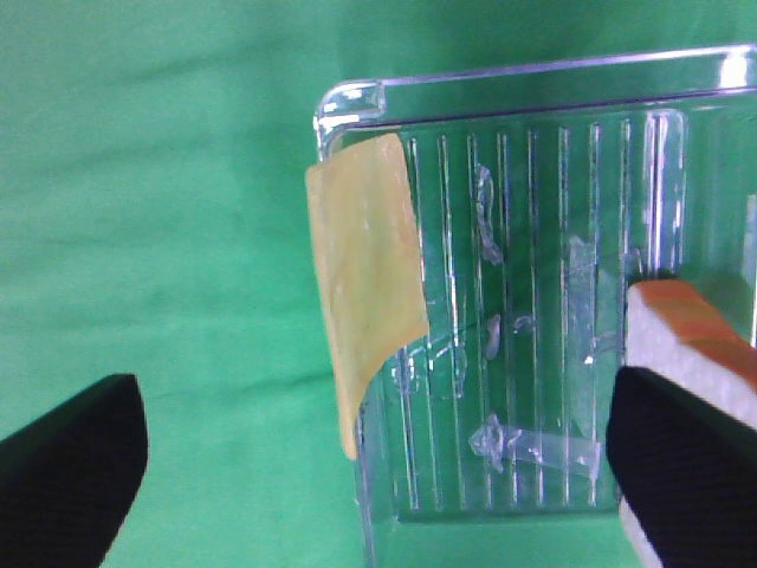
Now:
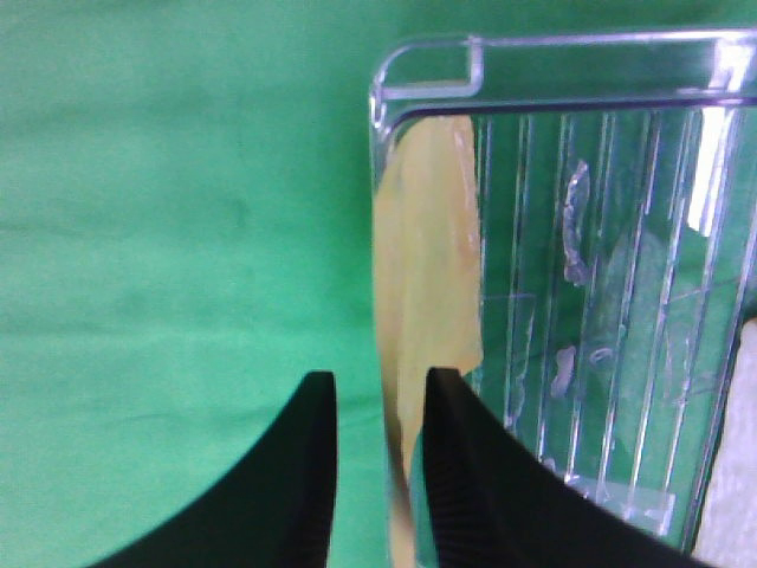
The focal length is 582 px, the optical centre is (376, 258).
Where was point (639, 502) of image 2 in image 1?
[572, 450]
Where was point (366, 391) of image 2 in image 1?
hidden
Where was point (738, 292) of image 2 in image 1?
[621, 264]
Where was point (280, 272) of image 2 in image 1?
[269, 267]
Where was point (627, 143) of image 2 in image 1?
[518, 153]
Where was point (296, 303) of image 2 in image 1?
[282, 292]
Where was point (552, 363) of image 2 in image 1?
[485, 331]
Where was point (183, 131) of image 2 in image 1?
[194, 163]
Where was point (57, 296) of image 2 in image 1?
[99, 296]
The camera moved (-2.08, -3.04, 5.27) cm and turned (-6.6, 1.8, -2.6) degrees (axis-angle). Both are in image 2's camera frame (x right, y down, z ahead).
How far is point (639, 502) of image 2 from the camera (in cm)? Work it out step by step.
Match in image 1: (572, 450)
Lens distortion: small
With the camera's turn undone = (572, 450) rotated by (6.6, -1.8, 2.6) degrees = (539, 384)
Parallax in y = 384 - 502 = -118 px
Pixels from centre = 384 - 258 = 126 px
Depth = (focal length × move down - pixels from centre × move ahead) / parallax = (582 × (-3.04) - 126 × 5.27) / (-118) = (-1769.28 - 664.02) / (-118) = -2433.3 / (-118) = 20.6 cm
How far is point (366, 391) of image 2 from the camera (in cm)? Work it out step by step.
Match in image 1: hidden, so can't triangulate
Depth ≈ 19.9 cm
